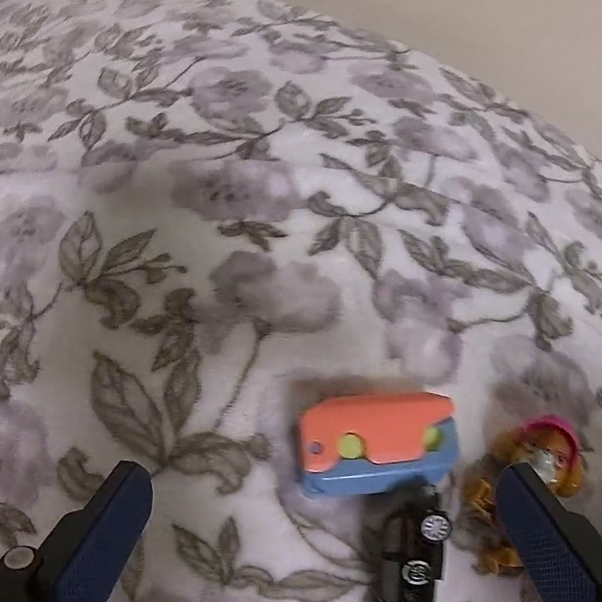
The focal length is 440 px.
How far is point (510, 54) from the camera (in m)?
0.33
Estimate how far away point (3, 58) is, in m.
0.27
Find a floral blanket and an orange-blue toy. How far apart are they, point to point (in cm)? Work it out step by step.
Floral blanket: at (131, 217), depth ≈ 21.6 cm
Orange-blue toy: at (360, 445), depth ≈ 17.5 cm
Difference in the image plane ≈ 16.3 cm
Depth difference = 21.6 − 17.5 = 4.1 cm
Straight-line distance = √(difference in the image plane² + depth difference²) = √(16.3² + 4.1²) = 16.8 cm
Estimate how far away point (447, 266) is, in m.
0.24
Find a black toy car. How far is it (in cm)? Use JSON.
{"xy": [415, 532], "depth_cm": 15.3}
